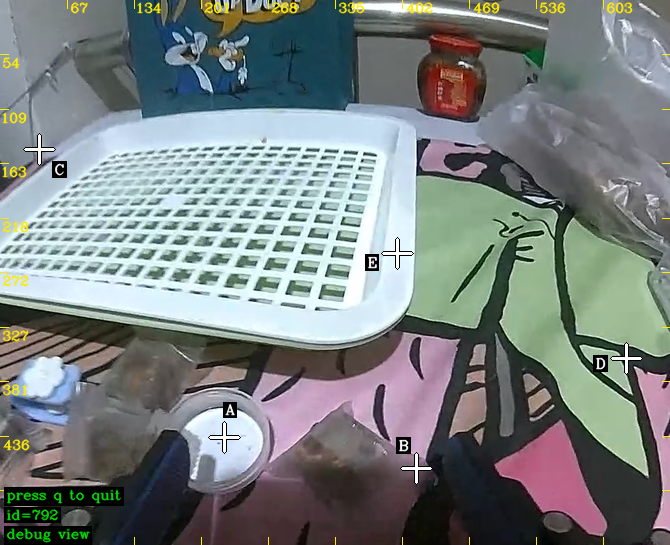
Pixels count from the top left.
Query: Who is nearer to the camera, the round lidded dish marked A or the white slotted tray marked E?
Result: the round lidded dish
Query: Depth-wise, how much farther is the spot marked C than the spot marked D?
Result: 0.311 m
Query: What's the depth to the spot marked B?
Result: 0.133 m
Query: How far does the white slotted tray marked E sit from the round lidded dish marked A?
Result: 0.104 m
